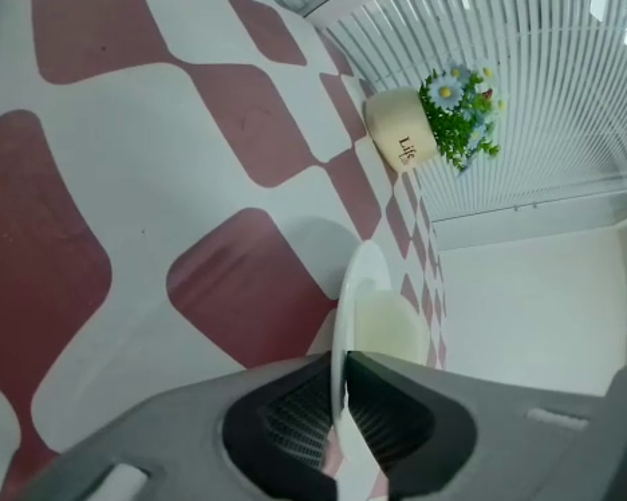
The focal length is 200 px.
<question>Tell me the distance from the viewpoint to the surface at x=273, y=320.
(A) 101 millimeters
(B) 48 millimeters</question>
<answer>A</answer>
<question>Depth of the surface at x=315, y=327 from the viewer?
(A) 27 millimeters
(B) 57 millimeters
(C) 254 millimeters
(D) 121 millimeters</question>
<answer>D</answer>
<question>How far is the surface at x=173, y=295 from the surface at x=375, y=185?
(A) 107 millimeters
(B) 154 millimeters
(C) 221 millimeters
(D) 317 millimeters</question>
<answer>C</answer>
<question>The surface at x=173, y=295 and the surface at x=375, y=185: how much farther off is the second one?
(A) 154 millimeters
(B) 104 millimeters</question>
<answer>A</answer>
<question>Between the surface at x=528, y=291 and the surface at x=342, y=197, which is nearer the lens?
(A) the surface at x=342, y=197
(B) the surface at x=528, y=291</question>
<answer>A</answer>
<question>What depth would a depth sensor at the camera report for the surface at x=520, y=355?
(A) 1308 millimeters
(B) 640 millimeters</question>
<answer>A</answer>
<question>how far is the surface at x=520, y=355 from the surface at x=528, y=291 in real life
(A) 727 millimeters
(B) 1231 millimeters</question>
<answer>A</answer>
